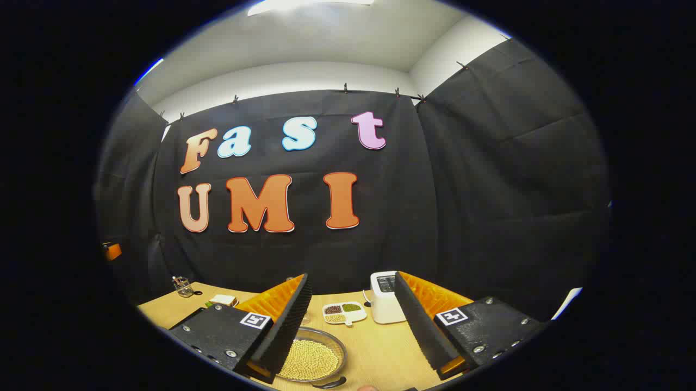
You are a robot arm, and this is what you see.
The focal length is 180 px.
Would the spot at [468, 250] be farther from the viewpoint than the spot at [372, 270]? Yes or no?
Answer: no
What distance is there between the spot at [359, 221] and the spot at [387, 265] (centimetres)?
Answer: roughly 31.6 centimetres
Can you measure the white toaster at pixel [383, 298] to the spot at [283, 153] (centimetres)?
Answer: Somewhere around 82.1 centimetres.
